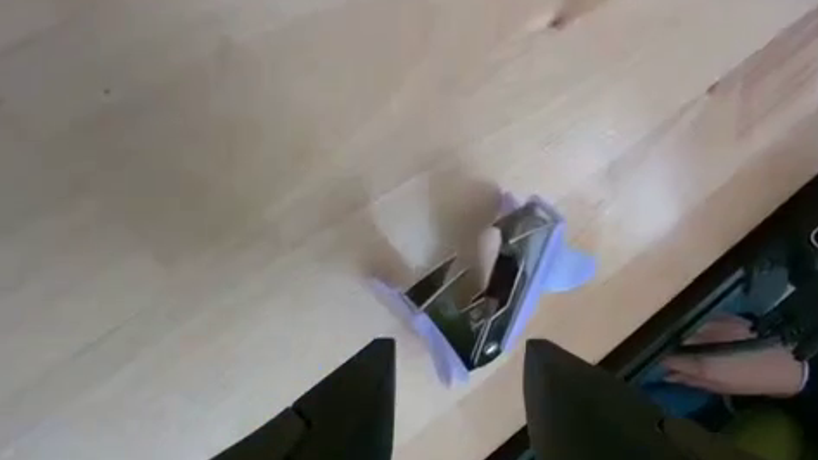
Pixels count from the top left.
I need to center on the lilac stapler remover near (492,289). Shift left or right? Use a full sentence.

To reach the lilac stapler remover near (492,289), the hand has to go right.

How far ahead, along the approach direction, is the lilac stapler remover near (492,289) from the gripper fingers (centimetres)? No need to be exact. Use a full sentence.

The gripper's remaining advance to be level with the lilac stapler remover near (492,289) is 4 cm.

